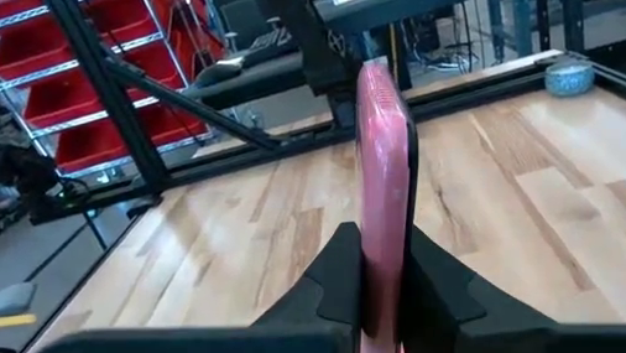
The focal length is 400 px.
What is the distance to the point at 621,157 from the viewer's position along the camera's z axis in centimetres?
39.0

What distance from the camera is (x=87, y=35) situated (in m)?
0.629

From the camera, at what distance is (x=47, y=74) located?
279.0cm

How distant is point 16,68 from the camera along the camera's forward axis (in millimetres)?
2779

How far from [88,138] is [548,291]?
3.445 metres

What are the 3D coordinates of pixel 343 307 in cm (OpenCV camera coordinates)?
(0.5, 2.0, 6.1)

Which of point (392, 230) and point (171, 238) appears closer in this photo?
point (392, 230)

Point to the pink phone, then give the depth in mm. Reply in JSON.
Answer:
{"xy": [384, 186], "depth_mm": 69}

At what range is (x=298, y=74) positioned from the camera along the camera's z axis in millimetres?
959

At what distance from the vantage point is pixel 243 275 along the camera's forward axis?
0.433 metres

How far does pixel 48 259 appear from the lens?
2.796 metres

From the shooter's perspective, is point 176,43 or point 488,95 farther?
point 176,43

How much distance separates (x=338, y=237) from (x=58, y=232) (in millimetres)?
3746

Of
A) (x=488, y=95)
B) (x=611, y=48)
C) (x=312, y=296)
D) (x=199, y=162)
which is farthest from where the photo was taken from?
(x=611, y=48)

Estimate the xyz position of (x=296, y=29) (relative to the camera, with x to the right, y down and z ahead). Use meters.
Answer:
(-0.021, -0.190, 0.517)

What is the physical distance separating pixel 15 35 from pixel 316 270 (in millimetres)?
3492

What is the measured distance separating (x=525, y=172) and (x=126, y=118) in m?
0.613

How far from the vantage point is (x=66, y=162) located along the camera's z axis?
3.133 m
